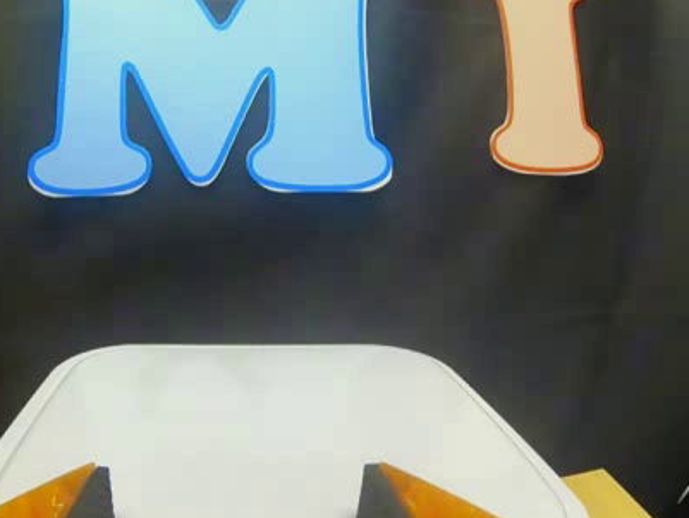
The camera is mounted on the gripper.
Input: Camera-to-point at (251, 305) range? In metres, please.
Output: Somewhere near 0.490m.
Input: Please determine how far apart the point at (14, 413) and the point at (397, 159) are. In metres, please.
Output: The distance is about 0.465m.
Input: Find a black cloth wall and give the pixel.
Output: (182, 260)
